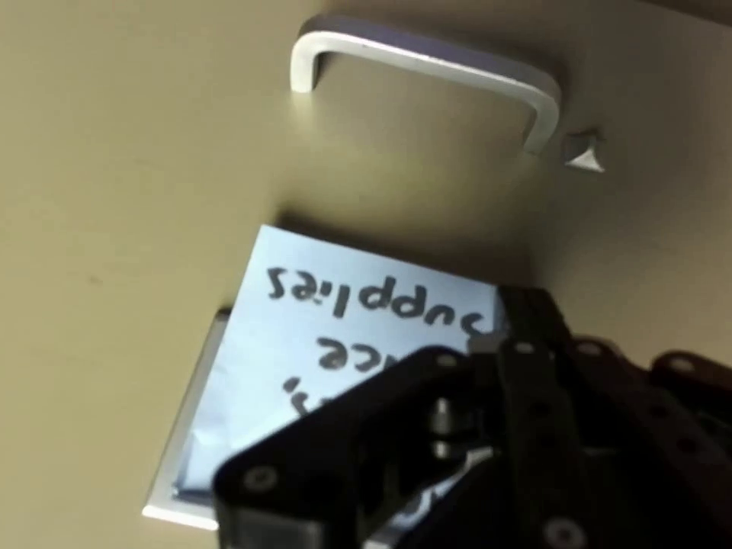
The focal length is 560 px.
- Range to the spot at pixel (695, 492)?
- 7.2 cm
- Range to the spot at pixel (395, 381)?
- 11.7 cm
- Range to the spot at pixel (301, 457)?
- 9.5 cm
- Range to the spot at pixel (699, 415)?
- 10.8 cm
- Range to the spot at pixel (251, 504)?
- 8.5 cm
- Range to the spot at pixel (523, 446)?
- 8.8 cm
